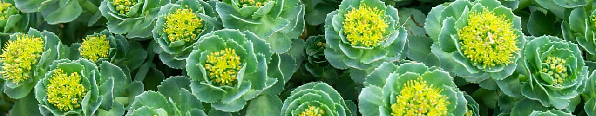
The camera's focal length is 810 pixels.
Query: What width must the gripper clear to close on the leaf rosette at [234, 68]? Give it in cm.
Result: 7.5 centimetres, roughly.
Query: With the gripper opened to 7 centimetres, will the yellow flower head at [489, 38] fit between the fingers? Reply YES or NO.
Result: YES
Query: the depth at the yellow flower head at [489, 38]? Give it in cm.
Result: Its depth is about 56.1 centimetres.
